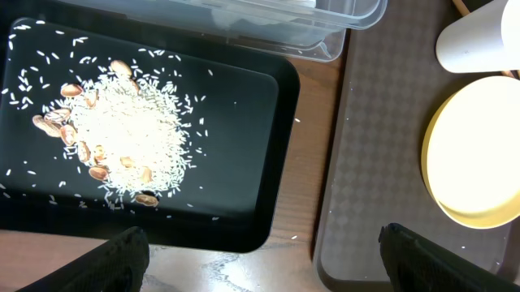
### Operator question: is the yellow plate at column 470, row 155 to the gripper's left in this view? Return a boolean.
False

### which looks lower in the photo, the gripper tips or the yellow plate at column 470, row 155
The gripper tips

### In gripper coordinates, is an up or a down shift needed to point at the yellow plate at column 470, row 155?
Down

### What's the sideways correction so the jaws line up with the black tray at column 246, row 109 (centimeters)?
Left by 1.6 cm

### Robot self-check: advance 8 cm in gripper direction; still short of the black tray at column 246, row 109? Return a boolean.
True

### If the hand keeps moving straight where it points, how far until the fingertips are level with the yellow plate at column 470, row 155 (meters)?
0.220 m

